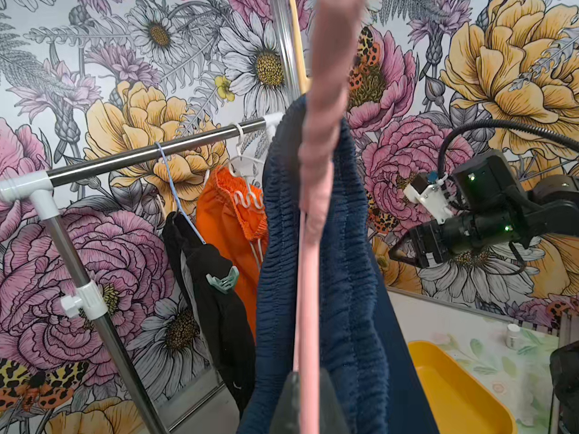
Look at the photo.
Q1. need distance point (514, 148) to point (92, 58)
Give it in cm.
A1. approx 92.4 centimeters

Q2. I need to know if point (514, 148) is closer than 140 centimeters to the camera. Answer yes or no.
A2. yes

Q3. Point (401, 273) vs point (78, 92), which is nearer the lens?
A3. Point (78, 92) is nearer.

Q4. How much is the distance from point (401, 273) to point (78, 92), in cm?
A4. I'd say 96.5 centimeters.

Q5. depth of point (60, 137)
Give it in cm.
A5. Maybe 62.3 centimeters.

